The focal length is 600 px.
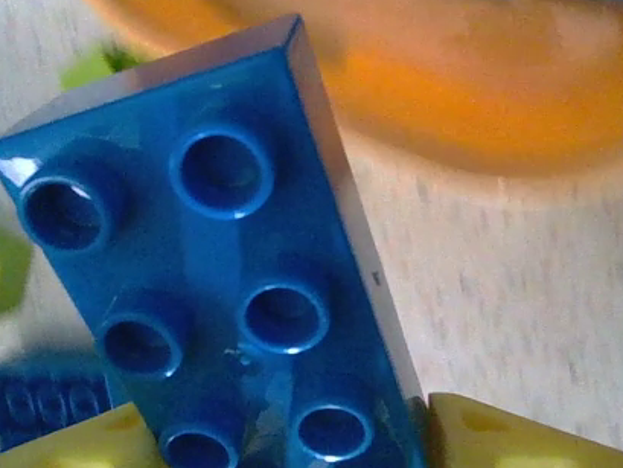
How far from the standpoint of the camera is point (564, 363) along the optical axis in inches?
7.51

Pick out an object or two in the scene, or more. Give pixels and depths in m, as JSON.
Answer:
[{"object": "blue lego", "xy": [224, 290], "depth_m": 0.067}, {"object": "light orange container", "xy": [367, 83], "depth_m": 0.170}]

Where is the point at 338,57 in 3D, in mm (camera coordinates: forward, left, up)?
(177, -8, 53)

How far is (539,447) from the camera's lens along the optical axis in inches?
2.88

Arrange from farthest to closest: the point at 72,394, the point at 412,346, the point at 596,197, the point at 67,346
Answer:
1. the point at 67,346
2. the point at 72,394
3. the point at 412,346
4. the point at 596,197

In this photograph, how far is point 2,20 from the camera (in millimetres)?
223

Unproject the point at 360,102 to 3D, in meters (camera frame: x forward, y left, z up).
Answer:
(0.147, -0.012, 0.033)

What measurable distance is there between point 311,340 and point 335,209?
1.5 centimetres

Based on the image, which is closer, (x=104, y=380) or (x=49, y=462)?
(x=49, y=462)

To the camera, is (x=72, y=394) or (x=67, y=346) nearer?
(x=72, y=394)

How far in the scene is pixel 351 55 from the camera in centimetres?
17.8

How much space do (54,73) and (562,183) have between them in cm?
18.8

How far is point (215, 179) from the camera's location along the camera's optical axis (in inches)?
2.39

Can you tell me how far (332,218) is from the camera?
6.3cm

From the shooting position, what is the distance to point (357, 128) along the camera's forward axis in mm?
125

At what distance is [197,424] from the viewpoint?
2.80 inches

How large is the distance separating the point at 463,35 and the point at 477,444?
129mm

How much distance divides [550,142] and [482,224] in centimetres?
5.5
